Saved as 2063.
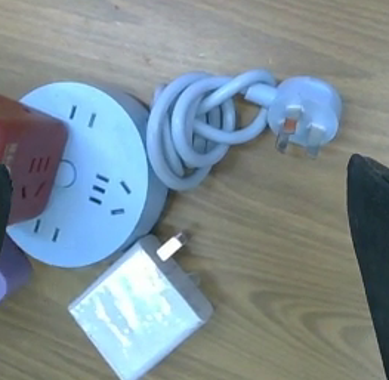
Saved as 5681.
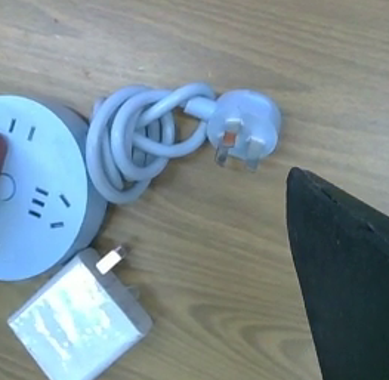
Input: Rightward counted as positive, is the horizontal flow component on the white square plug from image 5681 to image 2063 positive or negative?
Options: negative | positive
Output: positive
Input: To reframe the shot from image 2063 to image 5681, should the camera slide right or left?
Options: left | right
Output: right
